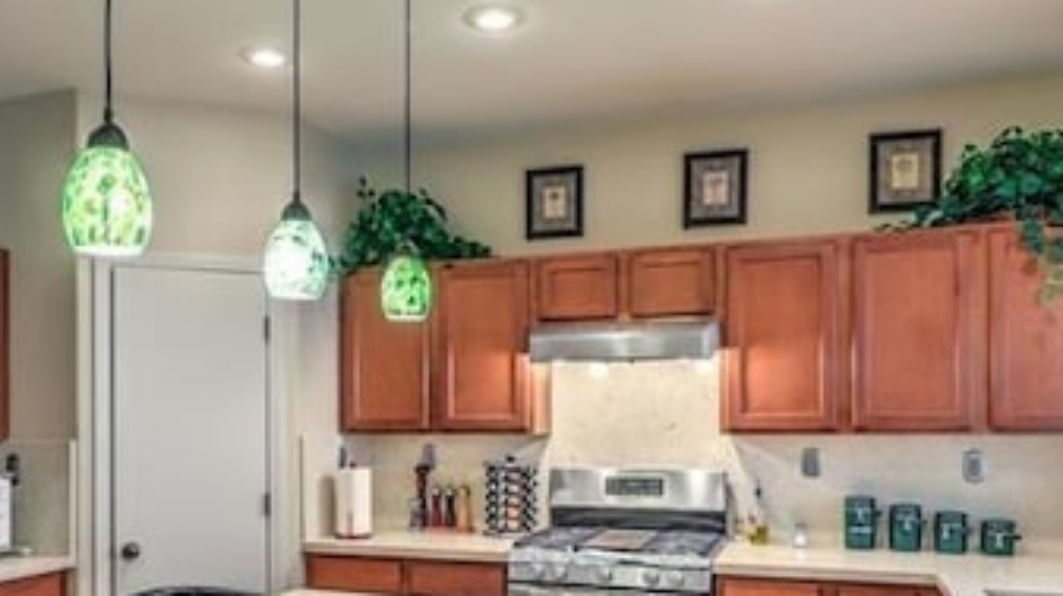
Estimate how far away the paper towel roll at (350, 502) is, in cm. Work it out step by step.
Opposite edges: (352, 466), (352, 538)
Actual span ≈ 32.2 cm
Span in the image = 538 − 466 = 72 px
Focal length ≈ 960 px
Depth = focal length × actual span ÷ span in the image = 960 × 32.2 ÷ 72 = 429.3 cm
